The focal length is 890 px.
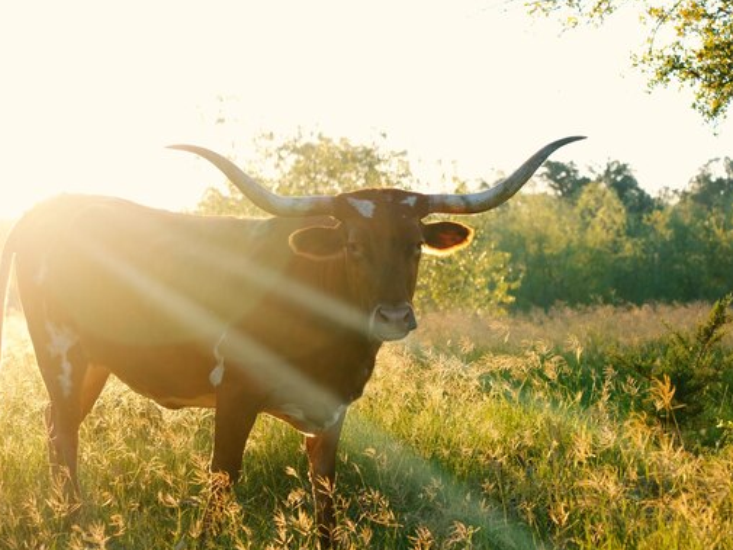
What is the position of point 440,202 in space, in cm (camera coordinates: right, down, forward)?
(44, -43, 528)

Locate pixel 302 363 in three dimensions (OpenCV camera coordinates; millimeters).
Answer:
(-369, 511, 5146)

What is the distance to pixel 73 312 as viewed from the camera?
6.05 meters

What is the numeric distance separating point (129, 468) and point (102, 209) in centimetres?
181

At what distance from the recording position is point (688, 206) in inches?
2638

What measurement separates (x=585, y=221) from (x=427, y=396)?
62.0 m

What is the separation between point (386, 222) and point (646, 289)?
2084 inches

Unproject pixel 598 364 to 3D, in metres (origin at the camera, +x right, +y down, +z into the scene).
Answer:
(3.38, 1.31, 12.95)

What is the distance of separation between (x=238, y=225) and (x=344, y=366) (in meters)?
1.26

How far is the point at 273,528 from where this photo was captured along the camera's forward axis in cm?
504

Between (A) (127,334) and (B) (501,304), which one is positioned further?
(B) (501,304)

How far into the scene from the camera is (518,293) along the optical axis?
2221 inches

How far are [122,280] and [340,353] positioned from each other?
66.7 inches

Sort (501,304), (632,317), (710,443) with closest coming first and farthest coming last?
(710,443) → (632,317) → (501,304)

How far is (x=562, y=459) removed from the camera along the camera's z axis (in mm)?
5916

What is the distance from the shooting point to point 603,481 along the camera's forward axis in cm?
410

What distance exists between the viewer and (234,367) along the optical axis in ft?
16.7

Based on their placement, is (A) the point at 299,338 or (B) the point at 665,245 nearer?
(A) the point at 299,338

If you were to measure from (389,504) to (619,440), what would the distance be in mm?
1847

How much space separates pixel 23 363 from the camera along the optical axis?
9.14 meters

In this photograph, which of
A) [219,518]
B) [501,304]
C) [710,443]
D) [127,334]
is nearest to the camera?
[219,518]

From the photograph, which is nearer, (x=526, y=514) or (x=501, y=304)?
(x=526, y=514)

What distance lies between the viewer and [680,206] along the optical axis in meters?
68.9
